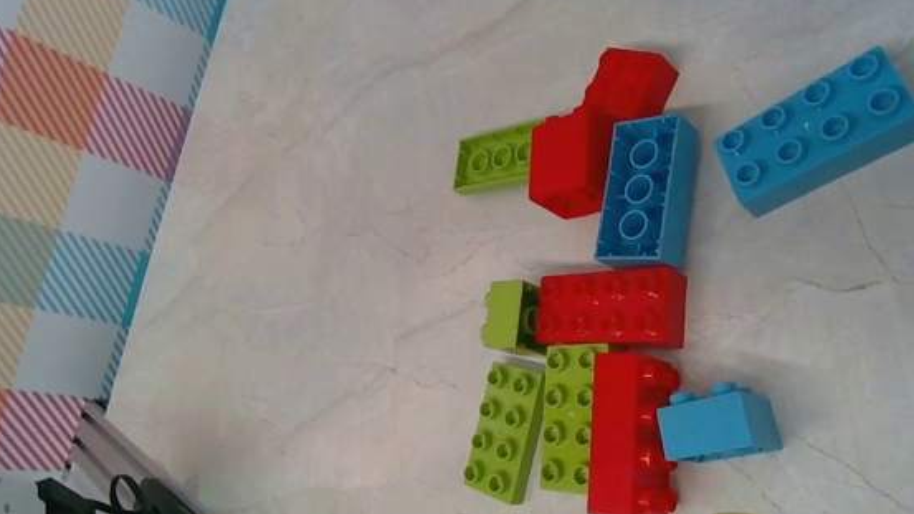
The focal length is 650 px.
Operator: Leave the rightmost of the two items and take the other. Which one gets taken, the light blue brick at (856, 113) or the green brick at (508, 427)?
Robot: The green brick
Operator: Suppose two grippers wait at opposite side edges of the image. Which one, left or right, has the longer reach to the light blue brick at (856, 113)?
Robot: Left
